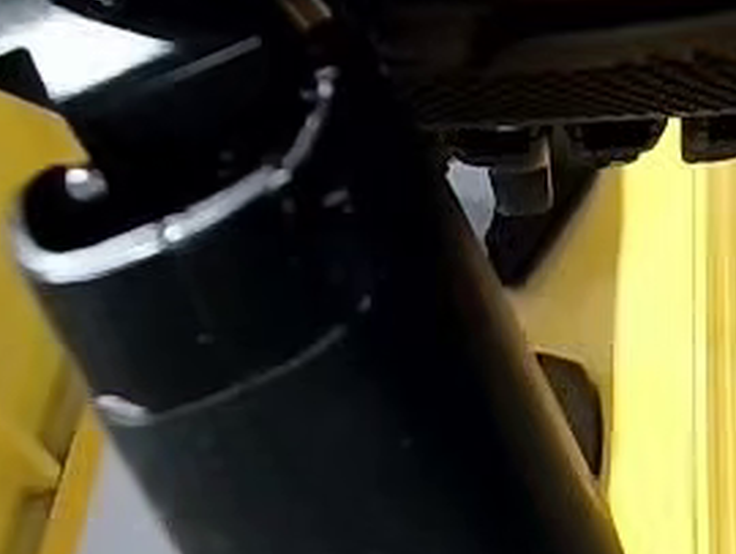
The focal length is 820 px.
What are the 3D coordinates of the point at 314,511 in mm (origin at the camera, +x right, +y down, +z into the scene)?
(-4, 18, 64)

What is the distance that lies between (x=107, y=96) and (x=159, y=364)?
1.8cm

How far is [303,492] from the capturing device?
0.06 meters

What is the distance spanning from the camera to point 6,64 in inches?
2.49

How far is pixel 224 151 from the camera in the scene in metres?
0.06

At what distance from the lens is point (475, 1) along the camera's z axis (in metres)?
0.06

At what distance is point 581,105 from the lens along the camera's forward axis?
6.9 cm

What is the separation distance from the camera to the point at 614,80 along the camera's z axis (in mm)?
64

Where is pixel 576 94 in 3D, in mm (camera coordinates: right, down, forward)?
(17, -15, 67)

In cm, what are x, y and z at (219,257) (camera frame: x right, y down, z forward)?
(-0.9, -0.1, 5.6)

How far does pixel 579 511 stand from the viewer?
0.07 metres

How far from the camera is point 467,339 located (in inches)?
2.53

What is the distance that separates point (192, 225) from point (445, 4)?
2.2 centimetres

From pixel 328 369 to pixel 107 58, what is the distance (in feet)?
0.08

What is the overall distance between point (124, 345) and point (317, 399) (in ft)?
0.04

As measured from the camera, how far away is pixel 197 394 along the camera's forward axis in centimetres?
6.1
